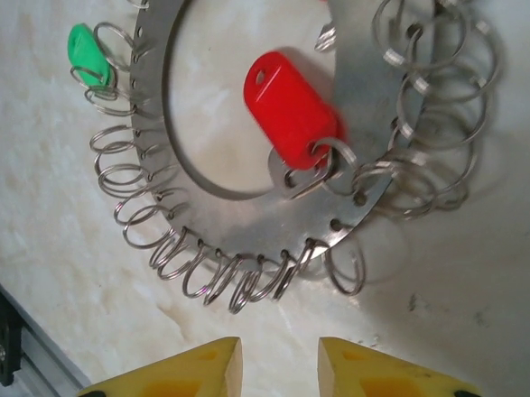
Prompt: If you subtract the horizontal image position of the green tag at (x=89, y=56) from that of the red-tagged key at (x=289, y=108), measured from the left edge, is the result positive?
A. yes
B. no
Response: A. yes

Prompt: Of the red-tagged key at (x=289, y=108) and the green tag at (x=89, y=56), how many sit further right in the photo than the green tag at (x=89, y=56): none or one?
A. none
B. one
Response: B. one

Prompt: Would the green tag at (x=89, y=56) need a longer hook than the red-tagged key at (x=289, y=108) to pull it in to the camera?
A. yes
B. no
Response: A. yes

